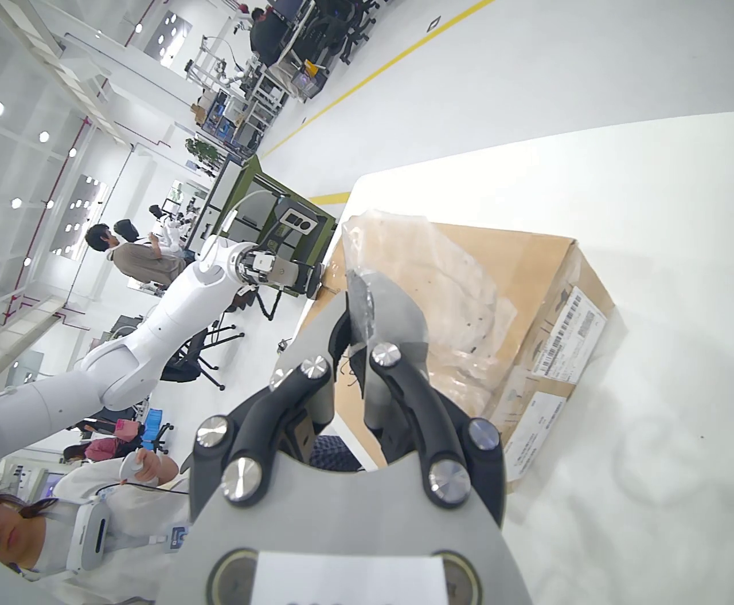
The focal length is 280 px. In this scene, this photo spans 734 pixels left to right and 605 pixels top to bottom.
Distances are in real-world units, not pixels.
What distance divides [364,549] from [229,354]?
319.0cm

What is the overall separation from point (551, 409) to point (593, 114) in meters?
1.320

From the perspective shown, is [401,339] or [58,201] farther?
[58,201]

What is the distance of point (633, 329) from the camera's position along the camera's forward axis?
25.1 centimetres

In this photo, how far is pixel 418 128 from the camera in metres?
1.833

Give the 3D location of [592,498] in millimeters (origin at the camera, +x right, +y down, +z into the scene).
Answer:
(231, 199, 236)

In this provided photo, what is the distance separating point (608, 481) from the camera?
23.1 centimetres

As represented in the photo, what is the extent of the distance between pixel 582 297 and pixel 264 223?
6.635ft

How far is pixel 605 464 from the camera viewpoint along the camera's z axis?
23.7 centimetres

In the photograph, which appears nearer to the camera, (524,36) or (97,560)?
(97,560)

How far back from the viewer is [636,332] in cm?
24.8

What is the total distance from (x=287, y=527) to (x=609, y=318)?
357 mm

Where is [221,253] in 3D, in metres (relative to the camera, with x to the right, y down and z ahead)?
(-0.235, -0.069, 0.481)

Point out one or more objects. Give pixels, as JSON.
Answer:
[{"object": "crumpled clear film", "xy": [413, 268]}]

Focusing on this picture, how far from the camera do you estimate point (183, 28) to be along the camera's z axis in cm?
480.4

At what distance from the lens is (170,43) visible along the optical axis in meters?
4.823

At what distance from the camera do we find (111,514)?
649mm
